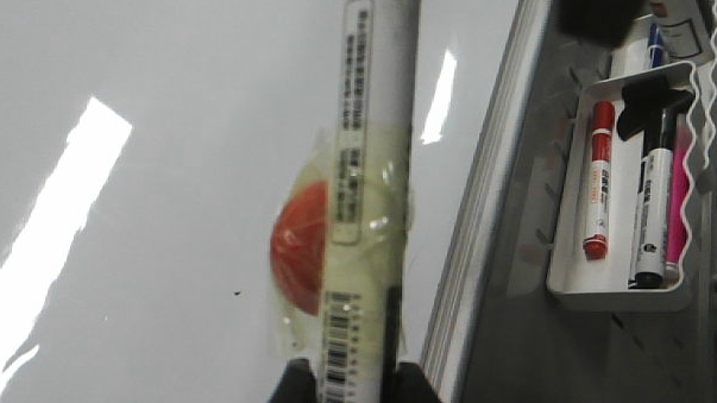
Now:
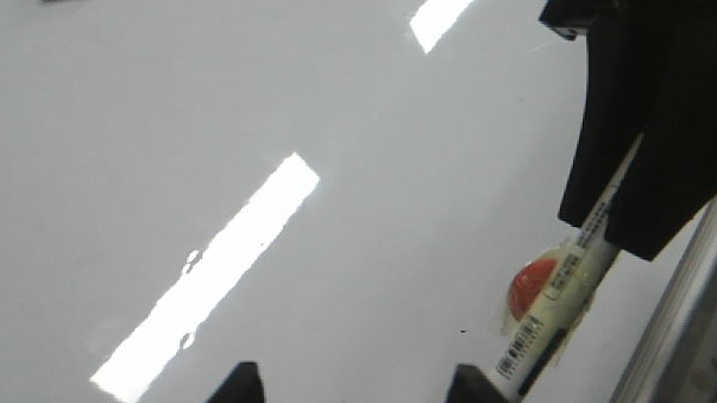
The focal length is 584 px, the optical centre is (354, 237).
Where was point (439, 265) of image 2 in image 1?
[189, 214]
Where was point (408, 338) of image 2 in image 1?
[163, 325]
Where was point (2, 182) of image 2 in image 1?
out of view
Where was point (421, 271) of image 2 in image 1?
[166, 228]
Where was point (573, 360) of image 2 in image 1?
hidden
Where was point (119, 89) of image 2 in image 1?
out of view
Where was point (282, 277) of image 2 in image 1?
out of view
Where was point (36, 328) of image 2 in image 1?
out of view
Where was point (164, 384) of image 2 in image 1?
out of view
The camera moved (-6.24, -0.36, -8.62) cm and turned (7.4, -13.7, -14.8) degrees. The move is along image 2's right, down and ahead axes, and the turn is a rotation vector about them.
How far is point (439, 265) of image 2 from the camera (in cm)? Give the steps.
Match in image 1: (189, 214)
Lens distortion: small
With the camera's turn undone = (189, 214) rotated by (-7.4, 13.7, 14.8) degrees = (333, 266)
Shift in x = 333 - 439 = -106 px
Pixels from centre = 333 - 354 = -21 px
Depth = (focal length * move right - pixels from centre * move ahead) / shift = (584 * (-6.24) - (-21) * (-8.62)) / (-106) = (-3644.16 - 181.02) / (-106) = -3825.18 / (-106) = 36.1 cm
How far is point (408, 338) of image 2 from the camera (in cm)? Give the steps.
Match in image 1: (163, 325)
Lens distortion: small
With the camera's turn undone = (163, 325) rotated by (-7.4, 13.7, 14.8) degrees = (280, 364)
Shift in x = 280 - 408 = -128 px
Pixels from centre = 280 - 354 = -74 px
Depth = (focal length * move right - pixels from centre * move ahead) / shift = (584 * (-6.24) - (-74) * (-8.62)) / (-128) = (-3644.16 - 637.88) / (-128) = -4282.04 / (-128) = 33.5 cm
